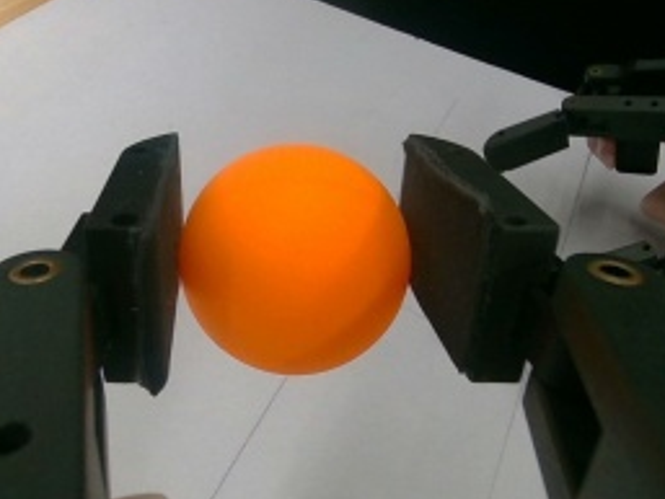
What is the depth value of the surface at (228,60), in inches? 15.3 in
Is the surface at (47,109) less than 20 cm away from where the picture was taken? No
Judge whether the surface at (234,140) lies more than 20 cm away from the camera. Yes
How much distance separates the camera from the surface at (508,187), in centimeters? 9.6 cm
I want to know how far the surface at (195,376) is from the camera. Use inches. 9.3 in
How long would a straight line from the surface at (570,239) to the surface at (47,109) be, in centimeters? 31.9 cm
